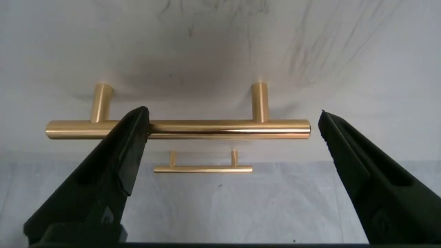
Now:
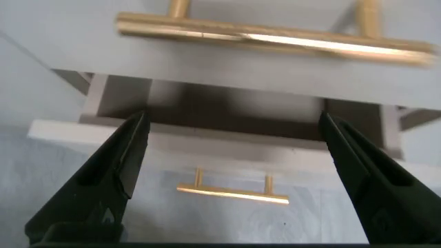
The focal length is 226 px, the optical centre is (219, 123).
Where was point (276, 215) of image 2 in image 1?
[280, 229]
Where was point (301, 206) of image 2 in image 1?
[312, 212]
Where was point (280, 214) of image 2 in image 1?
[284, 227]
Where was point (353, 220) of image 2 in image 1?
hidden
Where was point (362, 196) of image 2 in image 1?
on the gripper
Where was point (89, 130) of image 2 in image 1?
out of view
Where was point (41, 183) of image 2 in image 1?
out of view
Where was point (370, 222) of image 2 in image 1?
on the gripper
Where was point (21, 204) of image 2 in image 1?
out of view
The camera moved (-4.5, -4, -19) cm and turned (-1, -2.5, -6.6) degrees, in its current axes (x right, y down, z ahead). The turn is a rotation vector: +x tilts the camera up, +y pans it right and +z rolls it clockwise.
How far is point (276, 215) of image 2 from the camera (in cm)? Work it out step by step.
Match in image 1: (280, 229)
Lens distortion: small
With the camera's turn undone = (280, 229) rotated by (1, 2.5, 6.6) degrees = (278, 232)
Disparity in y = 232 − 215 = 17 px
Pixels from centre = 232 − 123 = 109 px
Depth = (focal length × move down − pixels from centre × move ahead) / disparity = (226 × (-4) − 109 × (-19)) / 17 = (-904 − (-2071)) / 17 = 1167 / 17 = 68.6 cm
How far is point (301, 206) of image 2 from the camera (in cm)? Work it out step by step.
Match in image 1: (312, 212)
Lens distortion: small
With the camera's turn undone = (312, 212) rotated by (1, 2.5, 6.6) degrees = (312, 220)
Disparity in y = 220 − 206 = 14 px
Pixels from centre = 220 − 123 = 97 px
Depth = (focal length × move down − pixels from centre × move ahead) / disparity = (226 × (-4) − 97 × (-19)) / 14 = (-904 − (-1843)) / 14 = 939 / 14 = 67.1 cm
